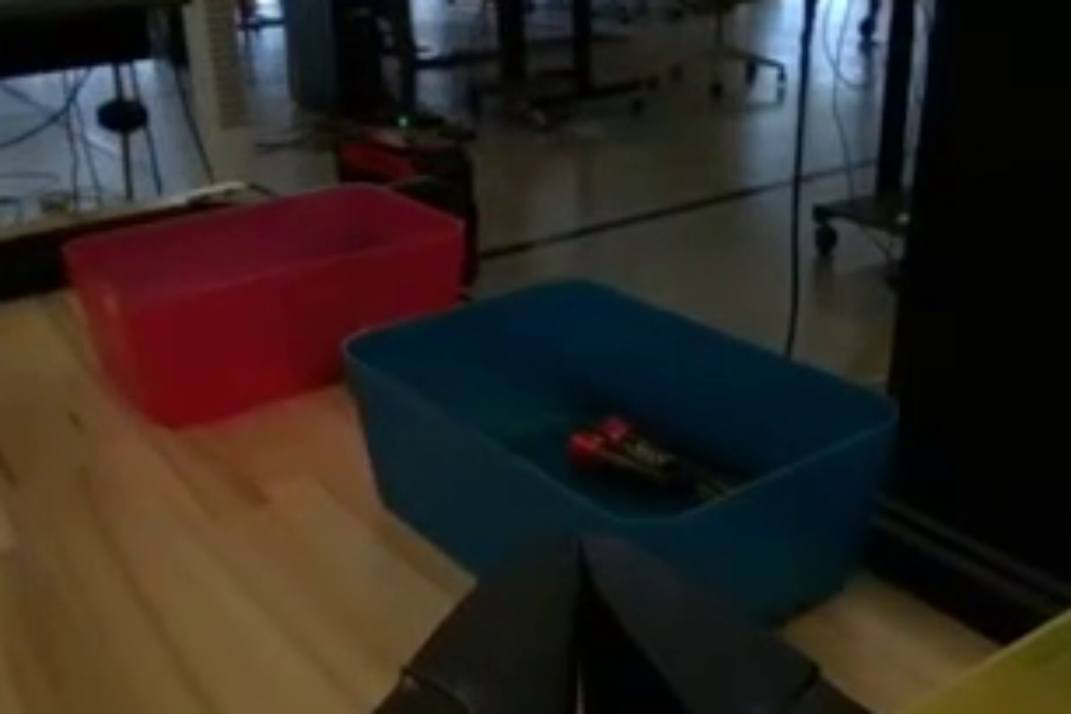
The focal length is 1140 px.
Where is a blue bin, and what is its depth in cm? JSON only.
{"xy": [488, 379], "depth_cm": 49.5}
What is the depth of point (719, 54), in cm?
484.6
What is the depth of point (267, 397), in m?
0.559
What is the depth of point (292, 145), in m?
4.074
